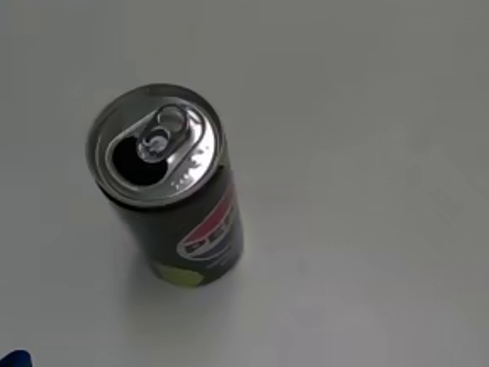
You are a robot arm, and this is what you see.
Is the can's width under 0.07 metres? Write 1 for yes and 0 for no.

1

